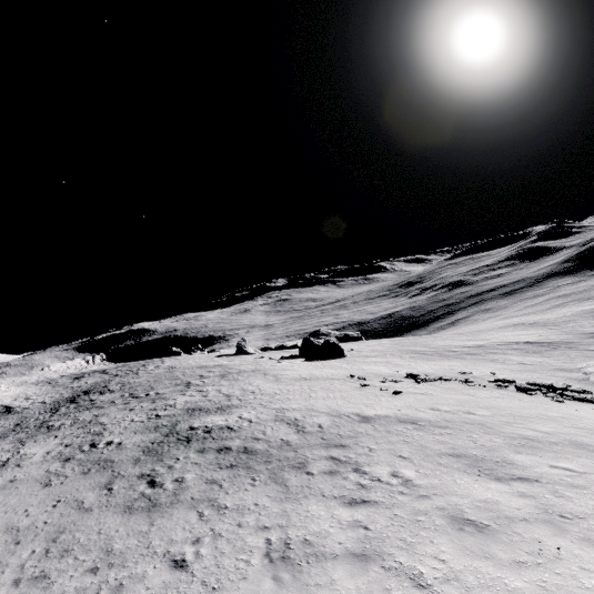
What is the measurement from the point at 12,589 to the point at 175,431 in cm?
1044

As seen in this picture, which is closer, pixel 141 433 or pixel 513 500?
pixel 513 500

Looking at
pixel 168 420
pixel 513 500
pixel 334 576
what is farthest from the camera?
pixel 168 420

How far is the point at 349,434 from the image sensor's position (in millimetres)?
14838

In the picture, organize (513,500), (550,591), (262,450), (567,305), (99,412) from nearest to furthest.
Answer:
(550,591), (513,500), (262,450), (99,412), (567,305)

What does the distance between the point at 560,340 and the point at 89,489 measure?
50951mm

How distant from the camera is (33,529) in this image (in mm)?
11558

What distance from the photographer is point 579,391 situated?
2401 centimetres

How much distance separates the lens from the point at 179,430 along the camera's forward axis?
1924 centimetres

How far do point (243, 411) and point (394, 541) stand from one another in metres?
13.7

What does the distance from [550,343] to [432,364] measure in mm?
18727

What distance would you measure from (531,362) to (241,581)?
119 ft

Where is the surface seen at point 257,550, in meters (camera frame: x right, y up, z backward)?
(-0.91, -5.71, -8.34)

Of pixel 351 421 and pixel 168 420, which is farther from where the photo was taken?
pixel 168 420

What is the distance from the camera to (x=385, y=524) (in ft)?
27.8

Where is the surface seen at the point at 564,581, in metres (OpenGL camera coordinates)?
(4.40, -4.67, -6.11)

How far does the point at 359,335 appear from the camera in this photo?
7464 cm

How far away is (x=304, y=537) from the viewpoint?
334 inches

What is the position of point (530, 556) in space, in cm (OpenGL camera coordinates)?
(431, -480, -685)

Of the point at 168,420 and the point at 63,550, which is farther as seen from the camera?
the point at 168,420

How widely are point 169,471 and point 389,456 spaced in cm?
833

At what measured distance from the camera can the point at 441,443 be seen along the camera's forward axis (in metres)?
13.0

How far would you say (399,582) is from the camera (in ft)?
21.9
